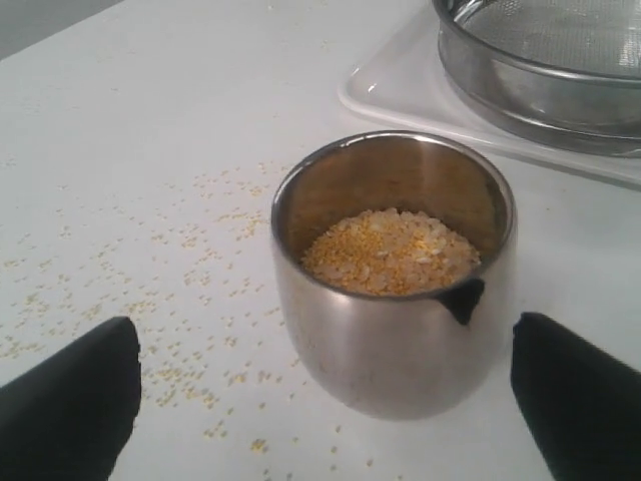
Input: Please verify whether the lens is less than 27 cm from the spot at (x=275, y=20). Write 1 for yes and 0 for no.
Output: 0
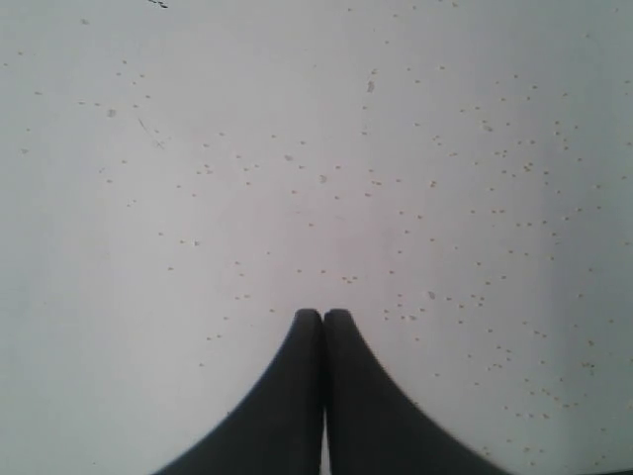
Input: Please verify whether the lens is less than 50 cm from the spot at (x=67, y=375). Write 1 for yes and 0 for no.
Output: 1
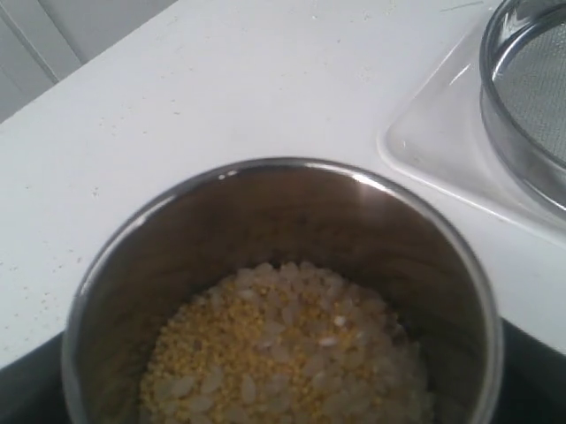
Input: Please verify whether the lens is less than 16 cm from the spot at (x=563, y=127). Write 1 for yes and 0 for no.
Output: 0
